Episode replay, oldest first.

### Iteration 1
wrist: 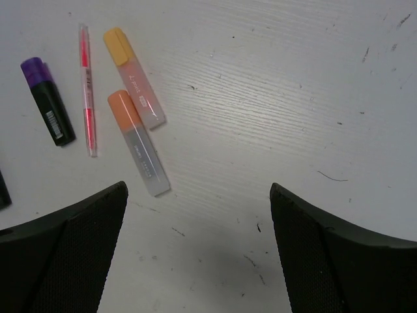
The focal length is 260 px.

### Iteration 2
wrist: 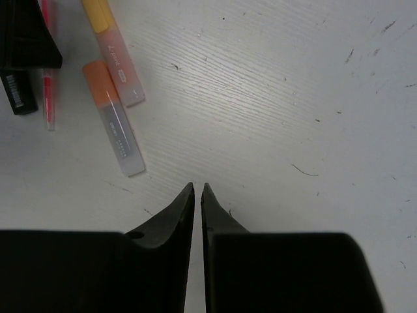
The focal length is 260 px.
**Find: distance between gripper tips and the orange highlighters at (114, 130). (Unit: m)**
The orange highlighters at (114, 130) is 0.143 m away.

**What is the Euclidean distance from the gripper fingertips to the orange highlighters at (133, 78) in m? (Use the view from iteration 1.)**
0.174 m.

